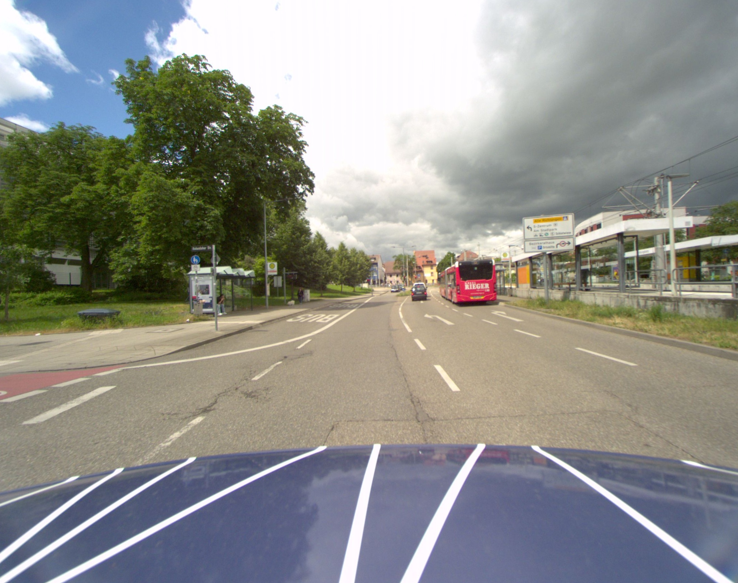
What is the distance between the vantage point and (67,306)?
2321cm

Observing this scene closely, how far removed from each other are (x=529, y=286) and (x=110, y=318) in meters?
25.3

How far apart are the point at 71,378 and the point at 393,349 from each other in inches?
285

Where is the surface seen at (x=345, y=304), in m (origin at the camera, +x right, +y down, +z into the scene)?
(-2.18, 1.30, 29.97)

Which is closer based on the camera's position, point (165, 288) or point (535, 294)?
point (535, 294)

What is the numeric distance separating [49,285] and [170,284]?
9.48 m

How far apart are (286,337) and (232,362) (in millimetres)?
3934

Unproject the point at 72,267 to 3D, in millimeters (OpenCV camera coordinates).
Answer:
(-34967, -2861, 37493)

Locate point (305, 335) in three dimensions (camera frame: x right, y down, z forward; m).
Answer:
(-2.42, 1.70, 11.97)

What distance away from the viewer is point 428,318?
1657 centimetres

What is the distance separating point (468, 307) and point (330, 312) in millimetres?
9809

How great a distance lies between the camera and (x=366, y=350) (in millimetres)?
8399

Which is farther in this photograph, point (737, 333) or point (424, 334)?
point (424, 334)

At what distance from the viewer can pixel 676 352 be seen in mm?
6090

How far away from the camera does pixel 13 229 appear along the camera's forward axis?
2452 centimetres

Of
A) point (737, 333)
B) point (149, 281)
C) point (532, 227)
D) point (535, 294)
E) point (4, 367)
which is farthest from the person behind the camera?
point (149, 281)

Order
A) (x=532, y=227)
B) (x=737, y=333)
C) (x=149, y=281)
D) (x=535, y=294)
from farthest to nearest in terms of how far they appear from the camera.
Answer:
(x=149, y=281), (x=535, y=294), (x=532, y=227), (x=737, y=333)

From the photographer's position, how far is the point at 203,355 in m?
8.67

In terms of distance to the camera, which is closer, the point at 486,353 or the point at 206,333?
the point at 486,353

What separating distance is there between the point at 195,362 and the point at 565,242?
17.0m

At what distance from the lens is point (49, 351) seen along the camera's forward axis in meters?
9.25

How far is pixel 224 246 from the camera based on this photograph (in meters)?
25.7

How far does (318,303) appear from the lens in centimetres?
3033
